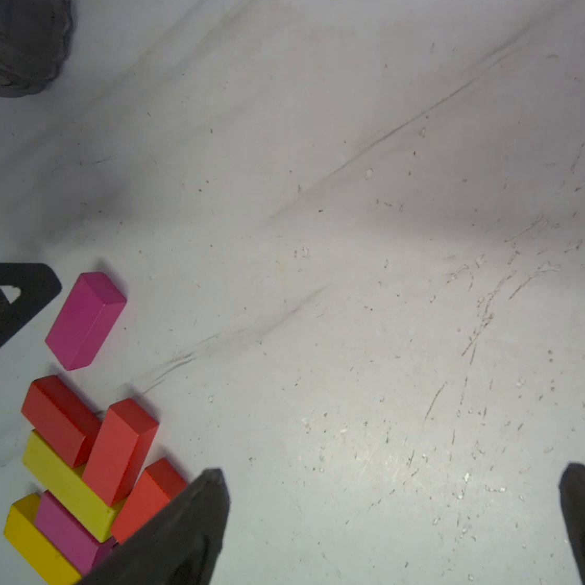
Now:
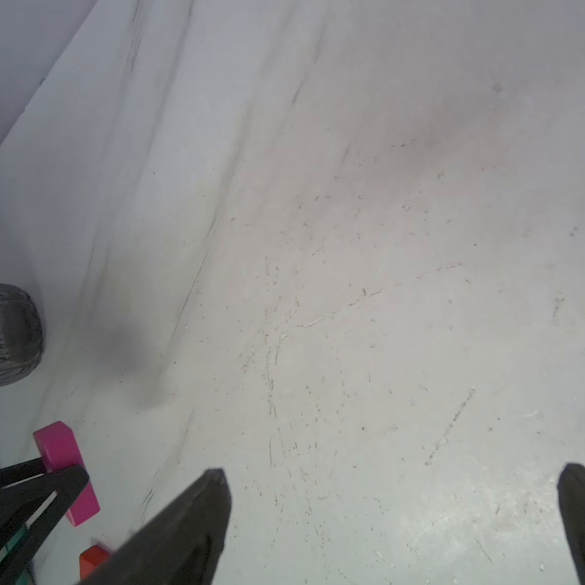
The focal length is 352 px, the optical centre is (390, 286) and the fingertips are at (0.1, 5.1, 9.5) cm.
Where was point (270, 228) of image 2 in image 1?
out of view
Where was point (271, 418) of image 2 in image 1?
[462, 362]
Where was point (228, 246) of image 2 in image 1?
[517, 93]
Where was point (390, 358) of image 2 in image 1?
out of view
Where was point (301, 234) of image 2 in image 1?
out of view
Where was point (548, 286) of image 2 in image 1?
out of view
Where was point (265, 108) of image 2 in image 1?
out of view
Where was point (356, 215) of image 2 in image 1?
out of view
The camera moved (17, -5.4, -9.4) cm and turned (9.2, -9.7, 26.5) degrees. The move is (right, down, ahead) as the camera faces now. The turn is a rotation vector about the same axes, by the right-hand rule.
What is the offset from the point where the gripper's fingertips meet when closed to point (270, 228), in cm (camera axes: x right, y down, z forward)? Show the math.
Same point in image 1: out of view, so can't triangulate
Depth by eye ~ 24.5 cm
Right of the camera ~ -8.3 cm
Down from the camera ~ -3.8 cm
From the fingertips = (right, down, depth) - fingertips = (-8.3, -3.8, 24.5) - (0.1, 5.1, 9.5) = (-8.4, -8.9, 15.0) cm
Between the fingers? no
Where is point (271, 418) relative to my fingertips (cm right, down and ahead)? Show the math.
Same point in image 1: (462, 362)
Lens distortion: small
Without the rotation = (462, 362) rotated by (-9.2, 9.7, -26.5) degrees = (573, 369)
Disparity in x = 573 - 271 = 302 px
Pixels from centre = 573 - 390 = 183 px
Depth = (focal length * move right - pixels from centre * move ahead) / disparity = (352 * 17 - 183 * (-9.4)) / 302 = (5984 - (-1720.2)) / 302 = 7704.2 / 302 = 25.5 cm
Right of the camera ~ -8.6 cm
Down from the camera ~ 8.9 cm
From the fingertips = (right, down, depth) - fingertips = (-8.6, 8.9, 25.5) - (0.1, 5.1, 9.5) = (-8.7, 3.8, 16.0) cm
Between the fingers? no
